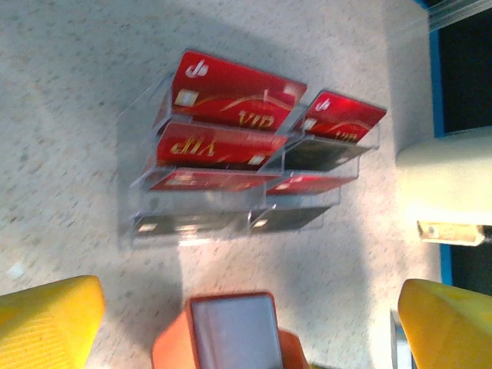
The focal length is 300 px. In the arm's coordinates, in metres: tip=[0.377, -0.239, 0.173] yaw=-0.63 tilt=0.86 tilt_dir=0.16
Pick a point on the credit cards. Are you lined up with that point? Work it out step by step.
Credit cards: at (231, 115)
Spot straight below the gripper: (111, 247)
Gap right in the picture ~ 0.043 m
Gap up in the picture ~ 0.085 m
Picture right, in the arm's axes = (cos(yaw), sin(yaw)) = (cos(-0.63), sin(-0.63)) = (0.808, -0.589)
Picture up, in the arm's axes = (-sin(yaw), cos(yaw)) = (0.589, 0.808)
Move = gap right * picture right + gap up * picture up = 0.043 * (0.808, -0.589) + 0.085 * (0.589, 0.808) = (0.085, 0.043) m
Target = tip + move = (0.377, -0.239) + (0.085, 0.043) = (0.462, -0.196) m
Length of the move = sqrt(0.085**2 + 0.043**2) = 0.095 m
Lined up (within 0.02 m)? 0.095 >= 0.02, so no
